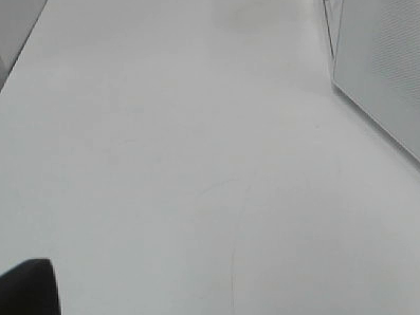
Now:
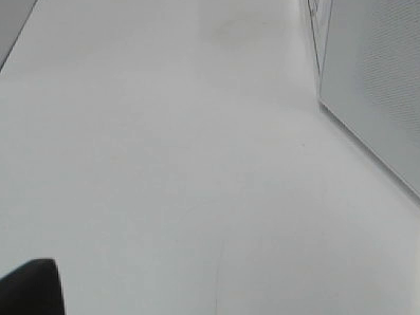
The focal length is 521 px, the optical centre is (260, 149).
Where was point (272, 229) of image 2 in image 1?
[287, 210]
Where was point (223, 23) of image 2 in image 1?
[236, 10]
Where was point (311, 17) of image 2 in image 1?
[324, 2]
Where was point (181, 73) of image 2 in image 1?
[195, 59]
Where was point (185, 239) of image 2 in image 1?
[200, 219]
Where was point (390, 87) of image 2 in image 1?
[406, 66]
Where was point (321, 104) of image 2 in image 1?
[335, 87]
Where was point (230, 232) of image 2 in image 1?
[245, 212]
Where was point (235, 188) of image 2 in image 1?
[249, 170]
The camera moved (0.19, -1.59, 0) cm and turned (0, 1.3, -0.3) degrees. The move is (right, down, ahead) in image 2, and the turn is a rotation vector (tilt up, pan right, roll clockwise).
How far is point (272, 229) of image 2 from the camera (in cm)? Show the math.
In image 1: (287, 210)
Lens distortion: small
With the camera's turn undone = (287, 210) rotated by (0, -1.3, 0.3) degrees = (275, 210)
Shift in y = 210 - 229 = -19 px
Pixels from centre = 210 - 149 = 61 px
Depth = (focal length · move down - pixels from centre · move ahead) / shift = (521 · (-1.59) - 61 · 0) / (-19) = (-828.39 - 0) / (-19) = -828.39 / (-19) = 43.6 cm
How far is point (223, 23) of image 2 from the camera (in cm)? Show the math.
In image 1: (236, 10)
Lens distortion: small
With the camera's turn undone = (236, 10) rotated by (0, -1.3, 0.3) degrees = (225, 10)
Shift in y = 10 - 23 = -13 px
Pixels from centre = 10 - 149 = -139 px
Depth = (focal length · move down - pixels from centre · move ahead) / shift = (521 · (-1.59) - (-139) · 0) / (-13) = (-828.39 - 0) / (-13) = -828.39 / (-13) = 63.7 cm
